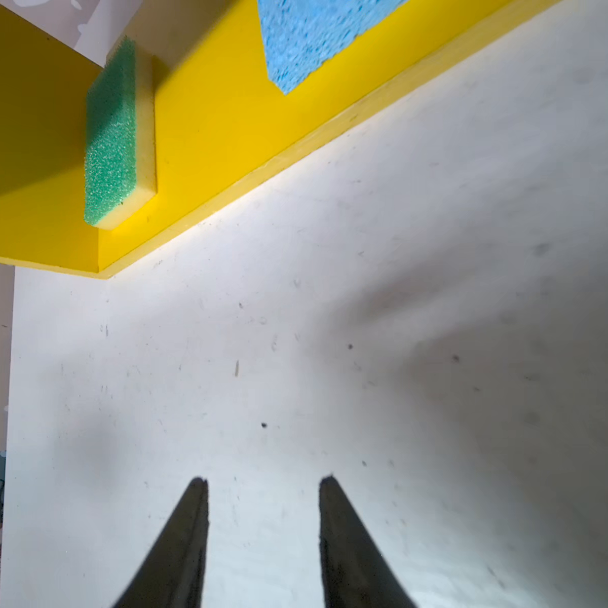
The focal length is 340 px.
### whats the distance gripper tips -> the green sponge located at [120, 146]
The distance from the fingertips to the green sponge located at [120, 146] is 22.6cm.

### lateral/vertical alignment correction for the light blue sponge located at [306, 28]
Aligning the claw with the light blue sponge located at [306, 28] in the end effector's frame takes 1.7cm to the right and 11.9cm up.

### What's the along-axis gap between the gripper tips and the light blue sponge located at [306, 28]?
Measured along the approach axis, the fingertips are short of the light blue sponge located at [306, 28] by 11.4cm.

